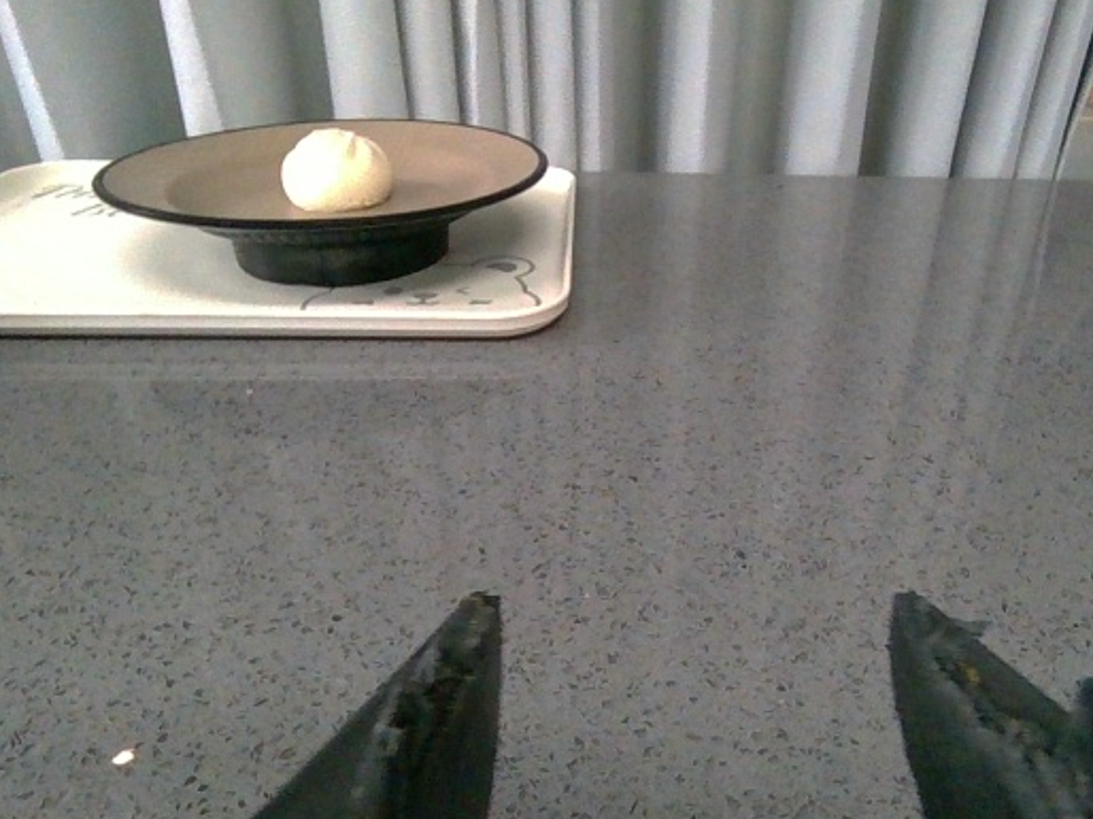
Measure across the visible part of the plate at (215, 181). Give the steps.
Real size: about 17.6 cm
Edge pixels: (105, 202), (498, 202)
Size in pixels = 498 - 105 = 393 px
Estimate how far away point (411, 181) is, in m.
0.505
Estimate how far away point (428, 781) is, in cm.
7.2
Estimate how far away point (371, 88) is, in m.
0.614
